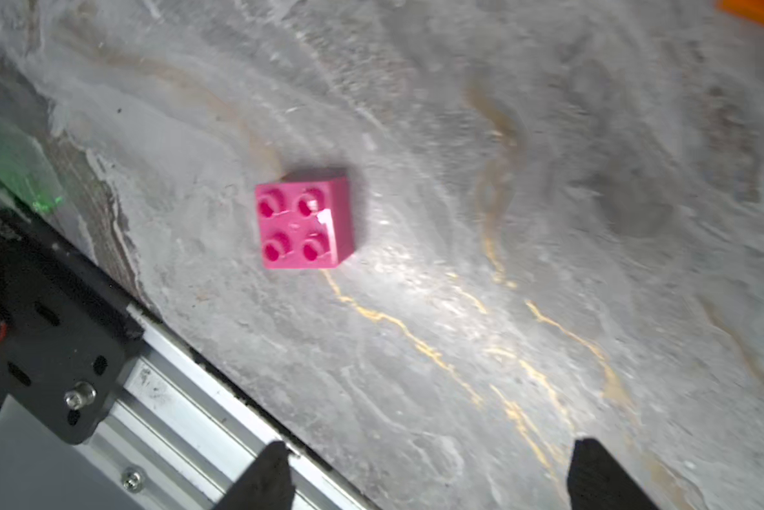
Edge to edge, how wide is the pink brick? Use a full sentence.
The physical width of the pink brick comes out to 35 millimetres.
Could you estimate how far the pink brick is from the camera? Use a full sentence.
The z-distance from the camera to the pink brick is 165 millimetres.
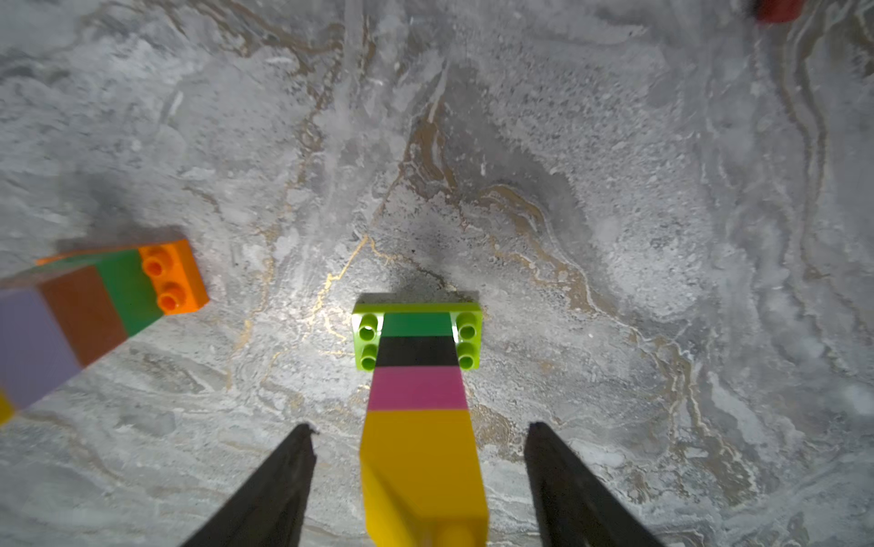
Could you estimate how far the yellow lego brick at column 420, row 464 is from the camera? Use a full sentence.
The z-distance from the camera to the yellow lego brick at column 420, row 464 is 78 millimetres.
